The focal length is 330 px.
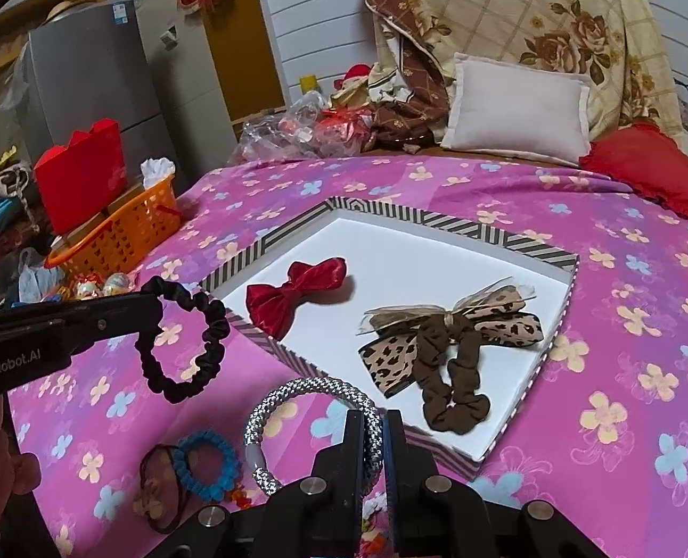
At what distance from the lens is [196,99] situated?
1.405 m

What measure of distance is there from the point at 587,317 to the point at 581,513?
0.177 meters

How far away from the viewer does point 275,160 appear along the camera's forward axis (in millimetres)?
871

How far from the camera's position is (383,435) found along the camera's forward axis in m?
0.103

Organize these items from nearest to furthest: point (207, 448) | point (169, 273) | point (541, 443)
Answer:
point (541, 443) → point (207, 448) → point (169, 273)

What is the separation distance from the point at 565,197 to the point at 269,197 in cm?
54.0

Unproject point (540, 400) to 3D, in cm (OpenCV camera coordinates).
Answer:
(13.7, 8.0, 18.7)

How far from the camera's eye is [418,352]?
214 millimetres

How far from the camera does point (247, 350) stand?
29.2 cm

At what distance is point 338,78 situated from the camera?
108.0 centimetres

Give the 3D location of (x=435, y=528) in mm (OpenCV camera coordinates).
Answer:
(21, 57, 58)

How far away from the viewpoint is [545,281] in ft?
0.918

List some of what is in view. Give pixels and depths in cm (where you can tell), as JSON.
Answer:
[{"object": "brown hair tie", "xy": [157, 486]}, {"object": "striped-rim white tray", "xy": [538, 244], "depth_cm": 27.7}, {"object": "black scrunchie", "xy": [186, 343], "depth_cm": 32.3}, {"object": "silver braided bracelet", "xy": [309, 417]}, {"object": "orange basket", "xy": [117, 231], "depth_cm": 51.2}, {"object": "red velvet bow", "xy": [293, 292], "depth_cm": 31.7}]

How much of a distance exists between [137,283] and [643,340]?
0.670m

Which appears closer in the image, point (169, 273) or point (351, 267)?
point (351, 267)

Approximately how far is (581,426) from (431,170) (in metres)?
0.501

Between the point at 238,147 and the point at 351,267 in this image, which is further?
the point at 238,147

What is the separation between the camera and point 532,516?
0.168ft
